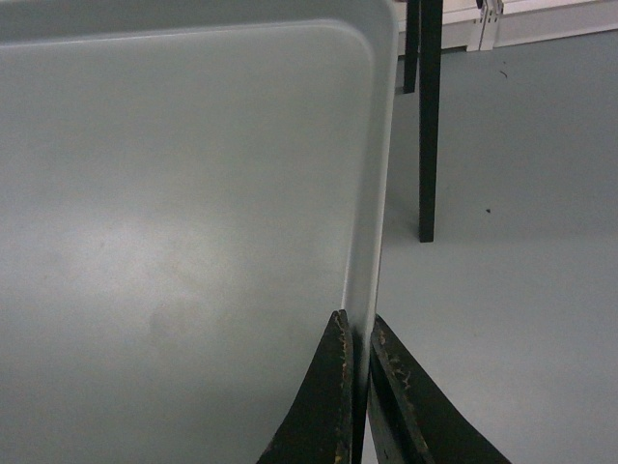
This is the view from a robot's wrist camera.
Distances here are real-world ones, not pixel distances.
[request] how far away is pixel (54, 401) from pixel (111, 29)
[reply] 14.7cm
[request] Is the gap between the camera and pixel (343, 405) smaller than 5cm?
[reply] Nope
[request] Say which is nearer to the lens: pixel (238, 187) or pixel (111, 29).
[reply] Pixel (238, 187)
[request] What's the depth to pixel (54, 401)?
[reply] 11.0cm
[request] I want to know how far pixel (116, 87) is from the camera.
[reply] 15.5cm
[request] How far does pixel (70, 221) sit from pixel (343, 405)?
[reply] 11.4cm
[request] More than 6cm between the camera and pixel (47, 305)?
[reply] Yep
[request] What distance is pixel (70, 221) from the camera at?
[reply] 13.1cm
